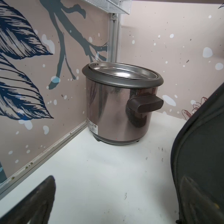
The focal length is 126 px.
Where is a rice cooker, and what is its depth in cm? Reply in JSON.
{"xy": [114, 108], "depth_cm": 27.2}
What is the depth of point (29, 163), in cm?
32.5
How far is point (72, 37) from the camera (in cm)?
35.9
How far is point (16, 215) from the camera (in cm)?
6.2
